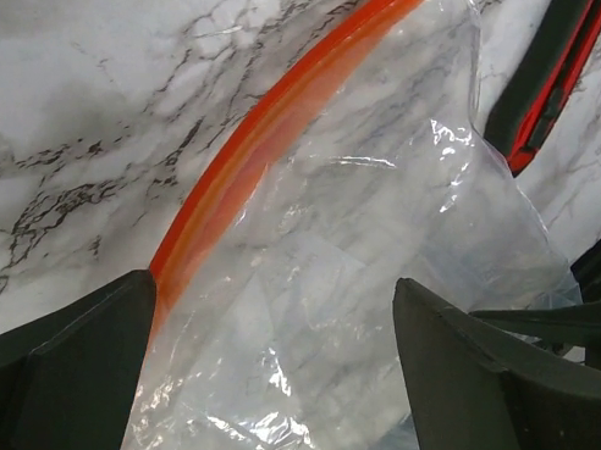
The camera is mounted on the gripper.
<question>Point column 15, row 388 vs point column 382, row 293, which is nearer the lens?
Options: point column 15, row 388 | point column 382, row 293</question>
<answer>point column 15, row 388</answer>
<question>How far from the camera would you say point column 395, row 170 is?
Options: 14.8 cm | 9.3 cm | 37.4 cm | 23.5 cm</question>
<answer>23.5 cm</answer>
<question>How far apart, point to point, are point column 22, row 96 and point column 15, row 388?
Options: 32.6 cm | 60.8 cm | 9.4 cm | 17.4 cm</question>
<answer>9.4 cm</answer>
<question>How far back from the lens is point column 174, row 183?
Options: 17.3 cm | 56.0 cm | 100.7 cm | 31.2 cm</question>
<answer>17.3 cm</answer>
